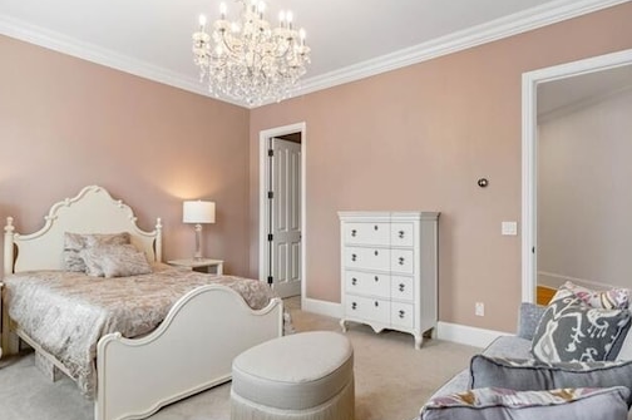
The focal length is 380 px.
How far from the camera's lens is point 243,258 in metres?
5.12

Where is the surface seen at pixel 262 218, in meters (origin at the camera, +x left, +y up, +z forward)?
(0.74, -0.13, 5.12)

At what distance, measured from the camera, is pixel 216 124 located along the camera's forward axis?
483 centimetres

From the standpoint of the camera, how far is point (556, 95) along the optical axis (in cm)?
525

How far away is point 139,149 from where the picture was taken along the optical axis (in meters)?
4.01

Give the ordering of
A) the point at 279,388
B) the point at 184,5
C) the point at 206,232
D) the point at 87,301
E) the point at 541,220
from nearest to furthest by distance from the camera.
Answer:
the point at 279,388
the point at 87,301
the point at 184,5
the point at 206,232
the point at 541,220

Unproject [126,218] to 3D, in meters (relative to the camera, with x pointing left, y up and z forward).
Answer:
(1.97, -0.09, 3.77)

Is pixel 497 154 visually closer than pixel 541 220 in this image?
Yes

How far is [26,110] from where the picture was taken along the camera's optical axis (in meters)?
3.20

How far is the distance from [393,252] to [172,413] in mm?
2251

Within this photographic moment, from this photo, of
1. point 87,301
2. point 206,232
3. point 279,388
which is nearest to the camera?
point 279,388

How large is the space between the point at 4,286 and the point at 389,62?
4.05 meters

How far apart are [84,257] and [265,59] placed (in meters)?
2.25

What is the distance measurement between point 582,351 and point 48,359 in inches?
120

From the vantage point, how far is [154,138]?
4154mm

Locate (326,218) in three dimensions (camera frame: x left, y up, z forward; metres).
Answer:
(-0.11, -0.11, 4.52)

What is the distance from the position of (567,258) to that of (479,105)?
12.4ft

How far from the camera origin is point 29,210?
3189 millimetres

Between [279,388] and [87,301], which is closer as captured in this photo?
[279,388]

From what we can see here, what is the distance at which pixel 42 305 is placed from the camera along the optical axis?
232 centimetres

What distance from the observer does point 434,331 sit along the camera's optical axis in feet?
12.0

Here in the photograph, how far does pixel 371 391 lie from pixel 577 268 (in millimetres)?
4819

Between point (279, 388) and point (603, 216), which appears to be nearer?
point (279, 388)
